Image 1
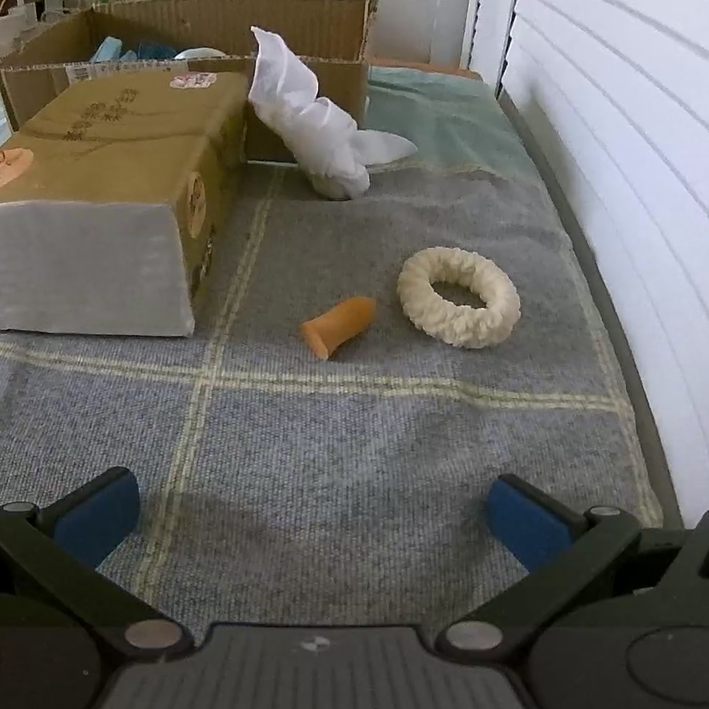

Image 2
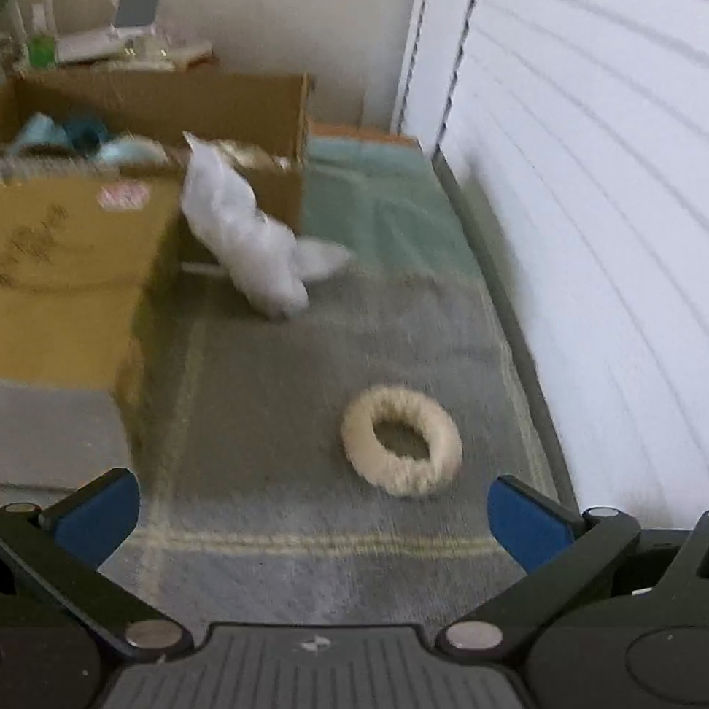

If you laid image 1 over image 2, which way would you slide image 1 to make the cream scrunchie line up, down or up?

down

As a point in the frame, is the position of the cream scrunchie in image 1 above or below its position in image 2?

above

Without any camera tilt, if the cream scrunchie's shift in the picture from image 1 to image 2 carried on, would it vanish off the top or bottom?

bottom

